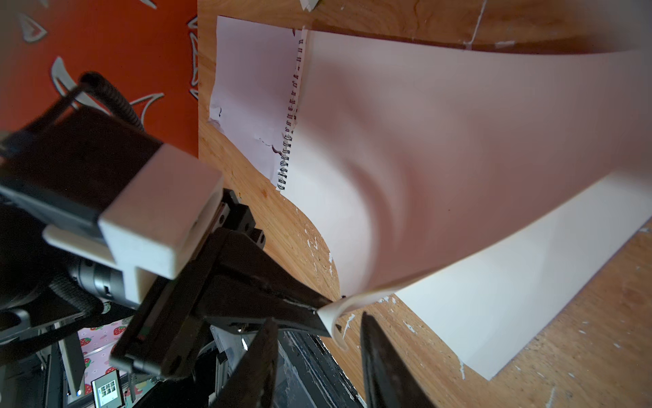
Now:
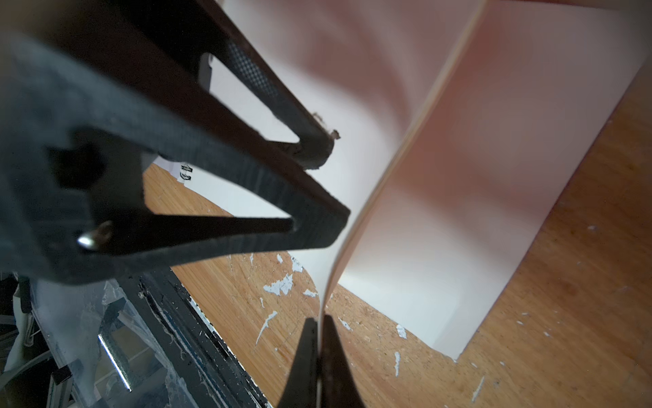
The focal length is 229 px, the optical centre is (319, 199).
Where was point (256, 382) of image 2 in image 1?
[347, 375]
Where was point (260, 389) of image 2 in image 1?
[350, 382]
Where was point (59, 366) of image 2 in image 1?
[220, 351]
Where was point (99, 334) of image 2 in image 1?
hidden
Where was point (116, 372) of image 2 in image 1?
hidden
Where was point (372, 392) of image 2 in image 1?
[443, 393]
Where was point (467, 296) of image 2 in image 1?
[518, 304]
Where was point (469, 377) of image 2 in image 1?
[538, 387]
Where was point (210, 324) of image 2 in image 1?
hidden
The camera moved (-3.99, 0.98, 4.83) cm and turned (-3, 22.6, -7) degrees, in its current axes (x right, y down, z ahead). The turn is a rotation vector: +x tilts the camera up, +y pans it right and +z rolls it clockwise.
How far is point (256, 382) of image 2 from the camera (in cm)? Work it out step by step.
Same point in image 1: (347, 375)
Lens distortion: small, but non-square pixels can throw off triangulation
Estimated depth ≈ 24.7 cm
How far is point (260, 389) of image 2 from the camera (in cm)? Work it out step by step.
Same point in image 1: (350, 382)
Lens distortion: small, but non-square pixels can throw off triangulation
Estimated depth ≈ 24.5 cm
